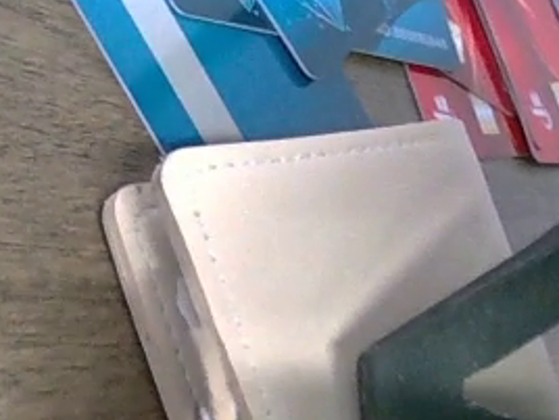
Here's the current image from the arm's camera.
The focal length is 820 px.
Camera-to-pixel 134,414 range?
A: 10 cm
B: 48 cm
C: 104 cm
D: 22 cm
A: 10 cm
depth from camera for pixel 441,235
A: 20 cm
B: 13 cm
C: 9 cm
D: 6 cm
B: 13 cm
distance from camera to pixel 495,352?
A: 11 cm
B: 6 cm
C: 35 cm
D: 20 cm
A: 11 cm
